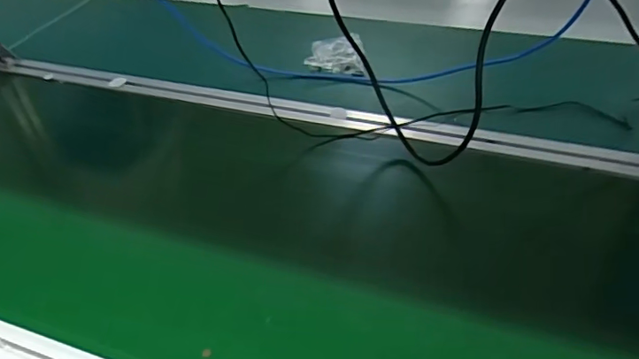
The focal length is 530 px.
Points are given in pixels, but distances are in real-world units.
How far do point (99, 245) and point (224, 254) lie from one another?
189mm

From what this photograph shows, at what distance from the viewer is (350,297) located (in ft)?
1.727

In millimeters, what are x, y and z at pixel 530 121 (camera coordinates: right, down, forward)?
(296, -81, 737)

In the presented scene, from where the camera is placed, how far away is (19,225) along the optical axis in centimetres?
79.3

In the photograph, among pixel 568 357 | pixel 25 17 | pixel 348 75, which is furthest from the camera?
pixel 25 17

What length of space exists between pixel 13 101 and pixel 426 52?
0.804 metres

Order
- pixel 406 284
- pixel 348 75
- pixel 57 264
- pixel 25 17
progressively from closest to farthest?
1. pixel 406 284
2. pixel 57 264
3. pixel 348 75
4. pixel 25 17

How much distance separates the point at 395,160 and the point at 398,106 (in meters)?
0.119

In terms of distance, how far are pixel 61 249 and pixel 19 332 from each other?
18.6 cm

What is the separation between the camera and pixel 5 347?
0.527 meters

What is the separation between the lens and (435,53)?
846 mm

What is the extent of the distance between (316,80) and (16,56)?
594 mm

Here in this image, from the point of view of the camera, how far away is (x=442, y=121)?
73.6 cm

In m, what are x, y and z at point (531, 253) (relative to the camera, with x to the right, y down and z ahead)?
(0.280, 0.098, 0.695)

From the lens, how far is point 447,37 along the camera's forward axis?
83.0cm

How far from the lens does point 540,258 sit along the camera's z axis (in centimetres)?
69.1

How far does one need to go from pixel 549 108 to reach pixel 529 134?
4.4 centimetres

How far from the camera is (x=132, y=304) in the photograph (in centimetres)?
58.3

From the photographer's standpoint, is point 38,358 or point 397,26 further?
point 397,26

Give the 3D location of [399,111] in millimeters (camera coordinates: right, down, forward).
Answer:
(120, -102, 789)

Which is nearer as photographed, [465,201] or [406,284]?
[406,284]

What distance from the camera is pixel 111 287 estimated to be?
621 millimetres

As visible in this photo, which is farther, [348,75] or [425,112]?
[348,75]
